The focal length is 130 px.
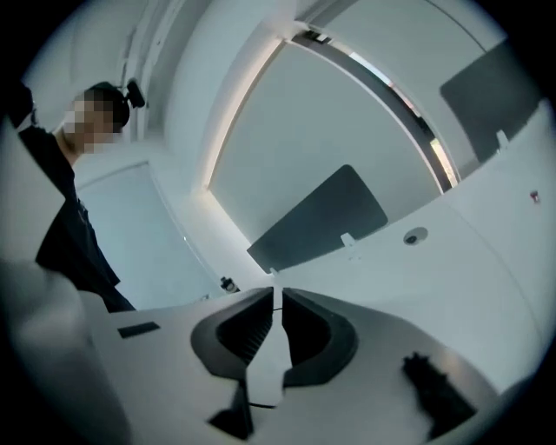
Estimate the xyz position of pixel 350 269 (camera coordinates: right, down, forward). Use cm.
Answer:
(20.9, 14.1, 34.4)

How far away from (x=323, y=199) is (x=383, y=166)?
0.27 metres

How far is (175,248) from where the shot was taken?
0.80m

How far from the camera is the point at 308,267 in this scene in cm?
55.8

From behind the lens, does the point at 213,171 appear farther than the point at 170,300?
Yes

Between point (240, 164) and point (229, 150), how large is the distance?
5.10 inches

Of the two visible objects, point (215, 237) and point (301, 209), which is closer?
point (301, 209)

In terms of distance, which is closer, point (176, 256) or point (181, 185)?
point (176, 256)

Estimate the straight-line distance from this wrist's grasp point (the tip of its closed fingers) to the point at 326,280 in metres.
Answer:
0.35

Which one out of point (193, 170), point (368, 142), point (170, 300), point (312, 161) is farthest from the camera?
point (193, 170)

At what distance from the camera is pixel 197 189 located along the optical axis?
1.04 metres

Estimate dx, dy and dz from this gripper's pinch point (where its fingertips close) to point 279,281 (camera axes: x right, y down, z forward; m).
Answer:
(0.007, 0.259, 0.545)

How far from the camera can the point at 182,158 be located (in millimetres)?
970

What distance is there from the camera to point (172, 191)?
3.042 feet

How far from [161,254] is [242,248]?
620 mm

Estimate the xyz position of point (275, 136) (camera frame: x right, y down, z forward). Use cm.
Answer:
(-1.6, -41.0, 56.4)

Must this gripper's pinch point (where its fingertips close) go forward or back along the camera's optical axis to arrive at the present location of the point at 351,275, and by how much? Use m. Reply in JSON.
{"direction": "forward", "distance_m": 0.217}

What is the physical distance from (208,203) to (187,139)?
22.41 inches

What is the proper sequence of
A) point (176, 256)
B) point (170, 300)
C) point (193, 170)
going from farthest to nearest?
point (193, 170) > point (176, 256) > point (170, 300)

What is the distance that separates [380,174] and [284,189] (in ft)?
1.44

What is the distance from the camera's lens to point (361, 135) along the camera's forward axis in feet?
1.27

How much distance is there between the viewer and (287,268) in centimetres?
71.5

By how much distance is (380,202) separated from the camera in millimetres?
443

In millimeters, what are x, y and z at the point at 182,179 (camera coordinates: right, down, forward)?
(-877, -384, 1009)

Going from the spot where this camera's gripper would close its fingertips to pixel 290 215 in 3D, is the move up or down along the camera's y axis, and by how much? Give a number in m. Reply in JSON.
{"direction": "up", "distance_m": 0.080}

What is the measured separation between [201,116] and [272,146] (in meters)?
0.59

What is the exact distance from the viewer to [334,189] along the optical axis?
0.40 metres
